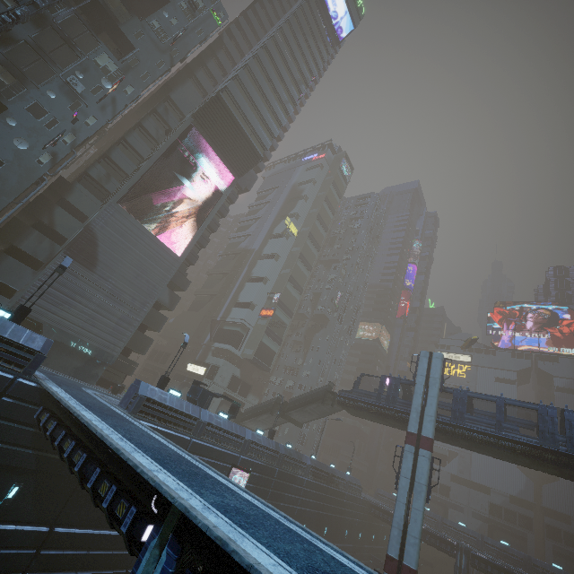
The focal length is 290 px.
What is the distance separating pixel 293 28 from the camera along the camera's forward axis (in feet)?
149

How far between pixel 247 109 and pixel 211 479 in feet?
133

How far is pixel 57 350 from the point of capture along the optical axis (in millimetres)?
24625

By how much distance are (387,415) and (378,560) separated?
34.7 m

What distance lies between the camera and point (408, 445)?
25.4m

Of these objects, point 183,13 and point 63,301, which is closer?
point 63,301

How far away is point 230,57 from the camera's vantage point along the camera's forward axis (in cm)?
4375

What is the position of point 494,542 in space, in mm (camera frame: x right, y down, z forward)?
(33889, 41647, 46844)

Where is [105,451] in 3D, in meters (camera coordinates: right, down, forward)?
(-6.04, 5.47, 9.55)

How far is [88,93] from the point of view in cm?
2764

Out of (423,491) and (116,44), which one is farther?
(116,44)

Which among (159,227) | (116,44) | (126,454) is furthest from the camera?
(159,227)

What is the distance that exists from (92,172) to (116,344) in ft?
57.6

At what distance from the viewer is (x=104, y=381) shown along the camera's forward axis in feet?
97.5

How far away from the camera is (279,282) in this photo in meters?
57.9

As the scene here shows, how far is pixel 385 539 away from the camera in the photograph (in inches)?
2035

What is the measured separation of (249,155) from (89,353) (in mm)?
30060

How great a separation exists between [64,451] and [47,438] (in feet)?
8.84

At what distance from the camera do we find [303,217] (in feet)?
218

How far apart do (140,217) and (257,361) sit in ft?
104

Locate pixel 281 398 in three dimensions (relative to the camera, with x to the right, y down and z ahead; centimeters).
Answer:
(-75, 1443, 3709)

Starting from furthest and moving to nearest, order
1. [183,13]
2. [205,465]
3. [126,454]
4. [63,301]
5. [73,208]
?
[183,13] > [73,208] > [63,301] > [205,465] > [126,454]

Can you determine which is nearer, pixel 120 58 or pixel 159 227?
pixel 120 58
